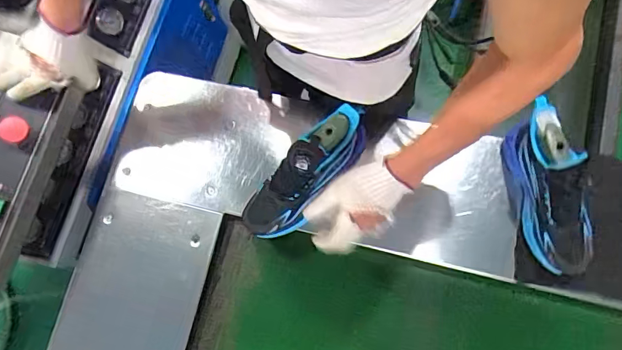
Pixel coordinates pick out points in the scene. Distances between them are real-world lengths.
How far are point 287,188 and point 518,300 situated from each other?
41.9 centimetres

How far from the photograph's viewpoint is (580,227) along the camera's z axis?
0.666m

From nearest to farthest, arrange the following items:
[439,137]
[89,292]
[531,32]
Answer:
1. [531,32]
2. [439,137]
3. [89,292]

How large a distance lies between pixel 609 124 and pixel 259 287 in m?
1.027

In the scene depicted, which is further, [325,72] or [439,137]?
[325,72]

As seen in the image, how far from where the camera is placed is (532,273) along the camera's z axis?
2.338 ft

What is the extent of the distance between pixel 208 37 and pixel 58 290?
1188 millimetres

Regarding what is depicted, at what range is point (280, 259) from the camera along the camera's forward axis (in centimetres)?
76.9

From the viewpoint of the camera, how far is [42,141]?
715mm

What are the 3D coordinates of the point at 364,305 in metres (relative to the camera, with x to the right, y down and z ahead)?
(0.091, 0.221, 0.748)

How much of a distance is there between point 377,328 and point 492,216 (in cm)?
27.2

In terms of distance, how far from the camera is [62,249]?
88.6 centimetres

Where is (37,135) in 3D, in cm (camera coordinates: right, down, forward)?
(-44.1, -6.3, 70.9)

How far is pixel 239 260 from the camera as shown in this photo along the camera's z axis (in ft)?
2.584

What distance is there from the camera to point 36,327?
1.585m

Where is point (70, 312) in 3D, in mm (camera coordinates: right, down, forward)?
(-424, 242, 773)

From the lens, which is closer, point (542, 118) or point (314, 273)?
point (542, 118)

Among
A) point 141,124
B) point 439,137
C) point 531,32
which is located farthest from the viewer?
point 141,124

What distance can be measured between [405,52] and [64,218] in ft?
2.407

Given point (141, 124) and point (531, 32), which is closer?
point (531, 32)

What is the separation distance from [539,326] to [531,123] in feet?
1.069

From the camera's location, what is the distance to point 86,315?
0.774m

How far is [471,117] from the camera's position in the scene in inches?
19.34
